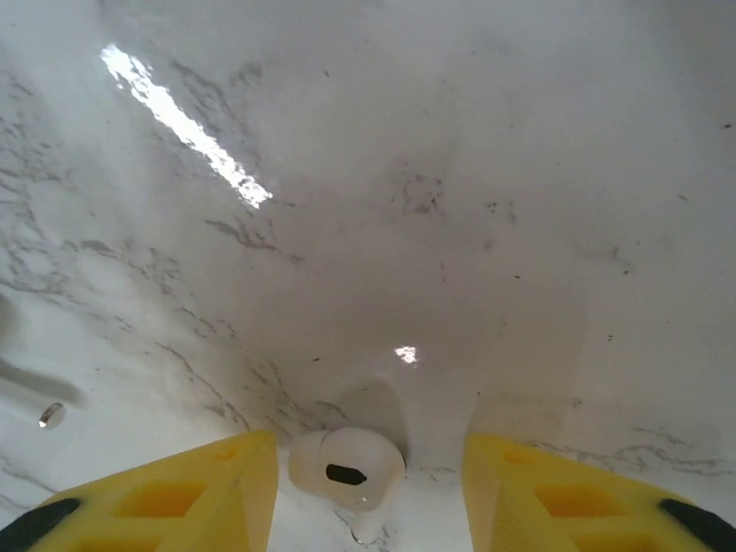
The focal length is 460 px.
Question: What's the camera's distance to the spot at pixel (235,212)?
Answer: About 7.5 cm.

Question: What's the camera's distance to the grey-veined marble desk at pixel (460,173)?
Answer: About 6.8 cm.

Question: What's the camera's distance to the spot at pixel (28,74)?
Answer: About 6.9 cm.

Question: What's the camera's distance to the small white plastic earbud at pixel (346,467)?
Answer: About 8.1 cm.

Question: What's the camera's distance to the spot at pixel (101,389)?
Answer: About 9.7 cm.

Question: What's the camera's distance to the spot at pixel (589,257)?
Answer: About 7.2 cm.

